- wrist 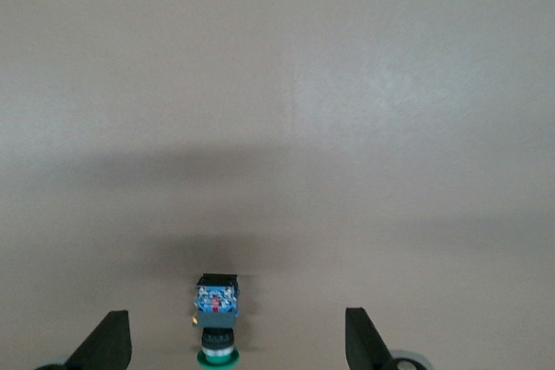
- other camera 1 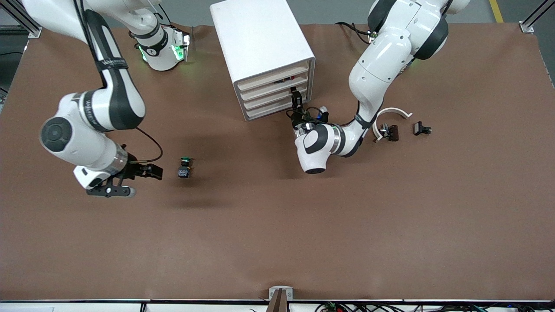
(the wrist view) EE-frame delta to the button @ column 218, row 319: 2.5 cm to the left / 7.3 cm down / 13.8 cm forward
